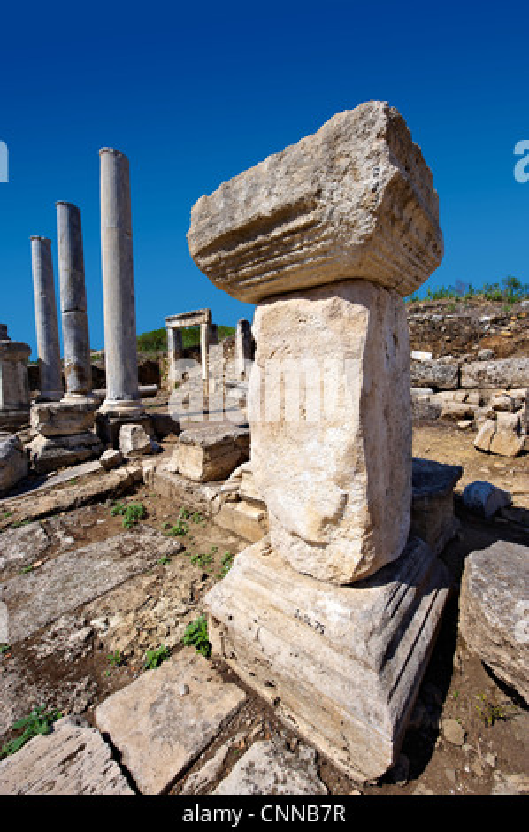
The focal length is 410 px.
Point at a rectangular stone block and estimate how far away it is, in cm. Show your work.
Pixel: (324, 213)
Edge pixels: (191, 254), (432, 179)
Size in the image = √((432 − 191)² + (254 − 179)²) = 252 px
Actual size ≈ 69.6 cm
Distance from the camera = focal length × actual size ÷ size in the image = 410 × 69.6 ÷ 252 = 113.2 cm
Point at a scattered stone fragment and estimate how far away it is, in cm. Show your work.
Pixel: (167, 719)
Edge pixels: (122, 760), (216, 673)
Size in the image = √((216 − 122)² + (760 − 673)²) = 128 px
Actual size ≈ 42.2 cm
Distance from the camera = focal length × actual size ÷ size in the image = 410 × 42.2 ÷ 128 = 135.2 cm
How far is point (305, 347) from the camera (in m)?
1.315
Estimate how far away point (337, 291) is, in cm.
124.2
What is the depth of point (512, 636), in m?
1.262
